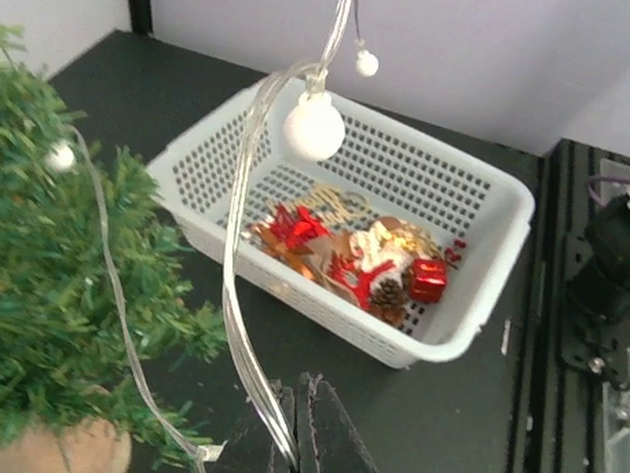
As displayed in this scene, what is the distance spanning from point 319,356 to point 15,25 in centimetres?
57.8

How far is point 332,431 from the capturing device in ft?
0.241

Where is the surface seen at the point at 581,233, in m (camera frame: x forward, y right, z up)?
(0.694, 0.337, 0.005)

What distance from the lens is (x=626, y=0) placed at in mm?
682

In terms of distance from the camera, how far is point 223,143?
2.025 ft

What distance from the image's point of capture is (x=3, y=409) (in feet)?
0.950

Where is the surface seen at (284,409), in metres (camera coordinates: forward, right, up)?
(0.082, -0.005, -0.026)

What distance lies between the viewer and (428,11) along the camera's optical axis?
77.3 cm

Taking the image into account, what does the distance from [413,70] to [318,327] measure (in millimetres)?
477

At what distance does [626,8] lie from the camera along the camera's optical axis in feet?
2.257

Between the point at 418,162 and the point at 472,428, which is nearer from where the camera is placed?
the point at 472,428

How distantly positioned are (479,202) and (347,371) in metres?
0.247

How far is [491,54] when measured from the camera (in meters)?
0.786

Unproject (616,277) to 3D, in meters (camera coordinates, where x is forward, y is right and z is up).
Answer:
(0.546, 0.300, -0.040)

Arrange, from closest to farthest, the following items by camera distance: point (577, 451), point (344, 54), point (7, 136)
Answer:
point (7, 136) → point (577, 451) → point (344, 54)

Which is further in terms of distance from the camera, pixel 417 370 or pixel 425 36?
pixel 425 36

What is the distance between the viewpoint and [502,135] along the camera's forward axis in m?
0.871

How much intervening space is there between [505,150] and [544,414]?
16.69 inches

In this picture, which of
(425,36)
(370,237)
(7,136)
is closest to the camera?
(7,136)

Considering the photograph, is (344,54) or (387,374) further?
(344,54)

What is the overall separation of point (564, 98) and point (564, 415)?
47.4 centimetres

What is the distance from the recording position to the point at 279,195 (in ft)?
2.210

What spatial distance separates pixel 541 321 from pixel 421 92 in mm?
420
